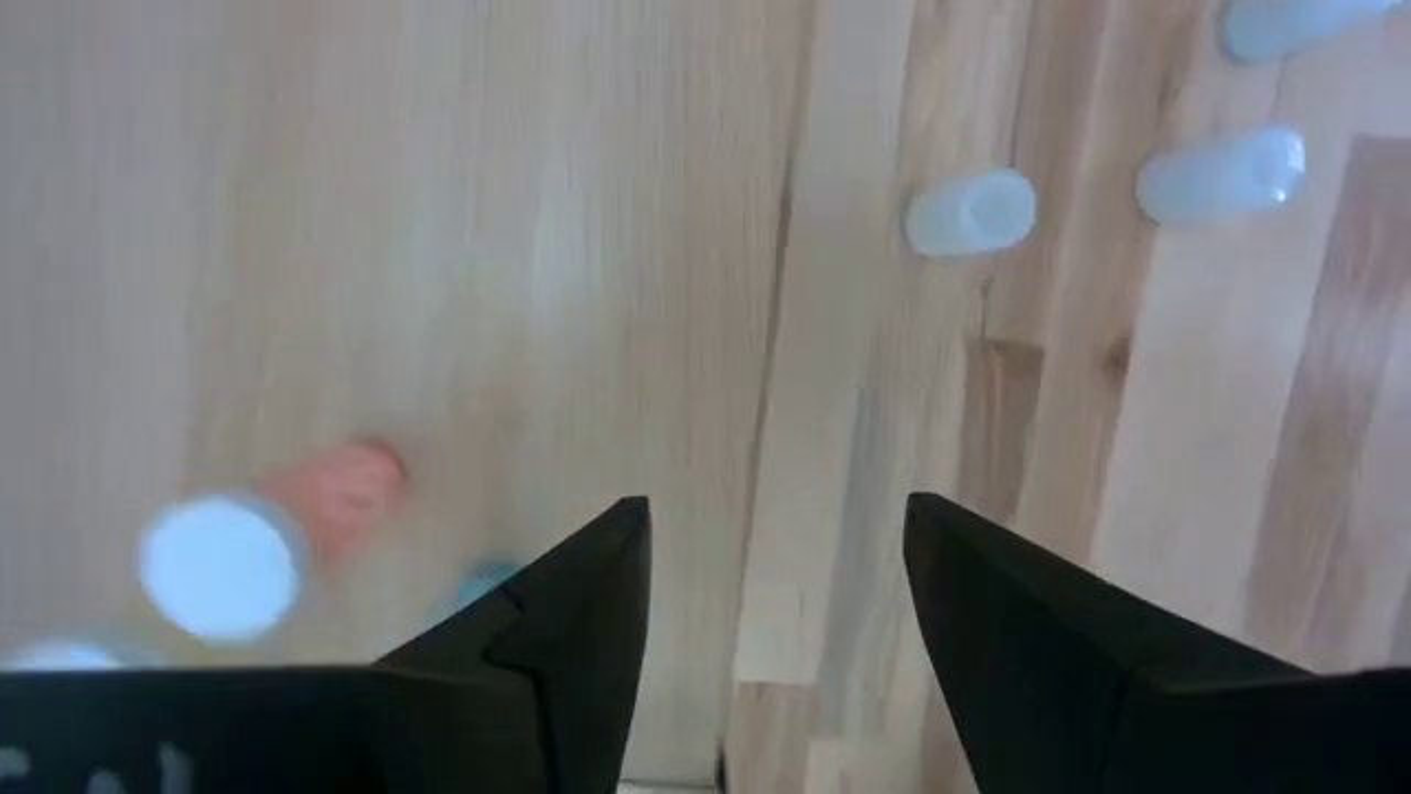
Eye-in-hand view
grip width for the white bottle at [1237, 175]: 2.9 cm
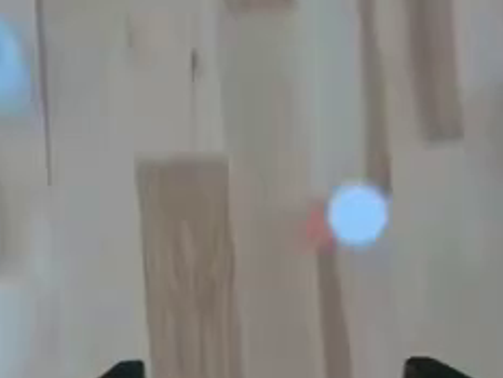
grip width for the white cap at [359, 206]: 2.7 cm
